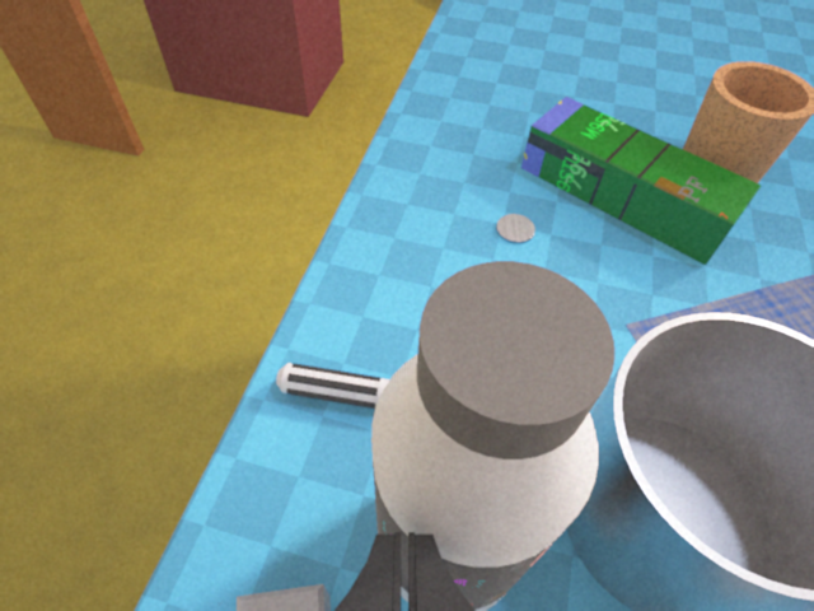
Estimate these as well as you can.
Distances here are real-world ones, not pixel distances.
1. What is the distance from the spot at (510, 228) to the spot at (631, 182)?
5.8 centimeters
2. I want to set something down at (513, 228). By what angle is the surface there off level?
0 deg
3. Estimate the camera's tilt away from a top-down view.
37 deg
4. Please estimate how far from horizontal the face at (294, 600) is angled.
1 deg
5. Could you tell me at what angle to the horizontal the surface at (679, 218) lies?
90 deg
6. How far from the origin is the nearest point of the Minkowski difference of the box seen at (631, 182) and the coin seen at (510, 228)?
3.0 centimeters
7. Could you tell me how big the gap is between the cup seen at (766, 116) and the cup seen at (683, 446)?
13.0 centimeters
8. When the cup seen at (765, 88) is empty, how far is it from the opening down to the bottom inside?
4.4 centimeters
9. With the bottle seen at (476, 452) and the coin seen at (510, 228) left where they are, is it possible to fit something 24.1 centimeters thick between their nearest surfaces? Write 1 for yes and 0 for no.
0
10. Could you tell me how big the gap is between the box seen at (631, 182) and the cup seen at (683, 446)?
8.7 centimeters
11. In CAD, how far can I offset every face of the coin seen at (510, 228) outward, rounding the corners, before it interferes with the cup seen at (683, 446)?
9.4 centimeters
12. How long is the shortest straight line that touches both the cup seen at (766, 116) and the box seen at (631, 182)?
0.9 centimeters
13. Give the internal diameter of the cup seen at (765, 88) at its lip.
3.7 centimeters
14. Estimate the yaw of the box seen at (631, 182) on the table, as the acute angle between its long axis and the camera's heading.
51 deg
